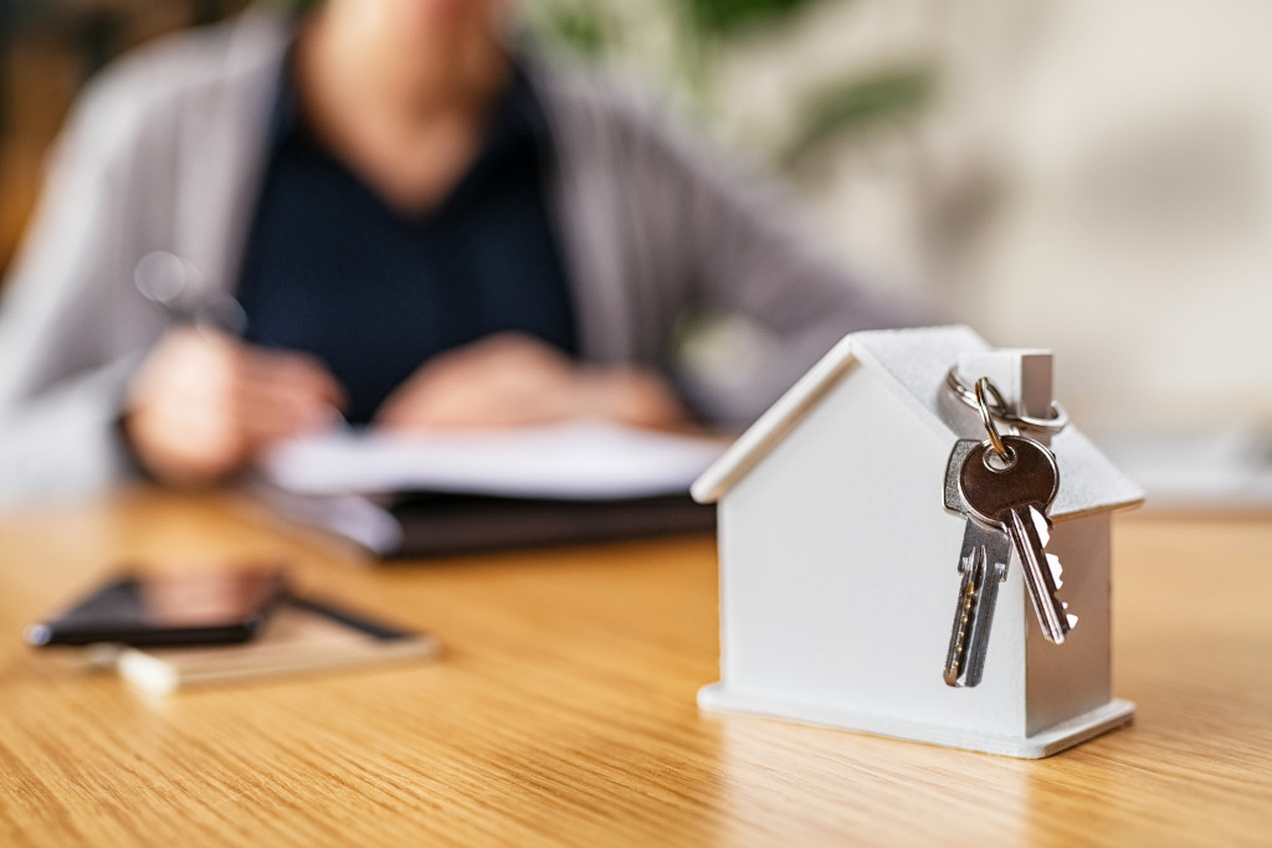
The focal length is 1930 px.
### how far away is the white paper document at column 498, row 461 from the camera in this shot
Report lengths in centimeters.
97.9 centimeters

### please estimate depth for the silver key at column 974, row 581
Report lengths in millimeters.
492 millimeters

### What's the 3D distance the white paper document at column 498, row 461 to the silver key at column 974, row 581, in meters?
0.512 meters

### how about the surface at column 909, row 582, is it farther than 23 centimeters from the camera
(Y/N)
Y

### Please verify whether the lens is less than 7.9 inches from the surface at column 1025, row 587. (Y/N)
N

